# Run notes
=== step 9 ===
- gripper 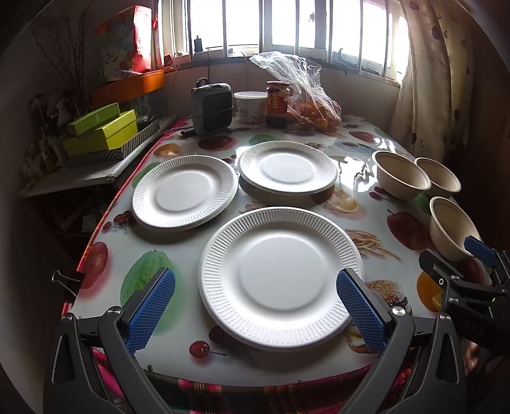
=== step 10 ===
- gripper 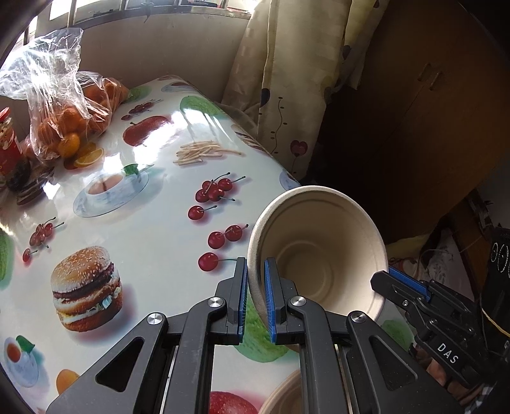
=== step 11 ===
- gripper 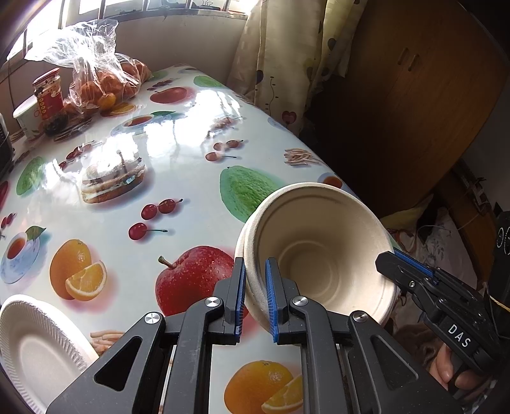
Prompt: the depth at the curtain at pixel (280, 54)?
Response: 15.2 inches

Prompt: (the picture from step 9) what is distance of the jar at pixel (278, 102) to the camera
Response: 18.4 inches

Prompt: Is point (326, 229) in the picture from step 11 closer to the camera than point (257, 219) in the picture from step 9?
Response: Yes

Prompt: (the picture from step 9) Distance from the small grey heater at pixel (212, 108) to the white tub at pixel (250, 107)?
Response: 5.2 inches

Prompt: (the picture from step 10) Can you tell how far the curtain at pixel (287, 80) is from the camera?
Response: 13.2 inches

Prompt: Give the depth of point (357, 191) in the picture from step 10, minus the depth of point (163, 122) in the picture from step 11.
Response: 20.1 inches

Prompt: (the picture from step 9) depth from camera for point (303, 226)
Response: 9.4 inches

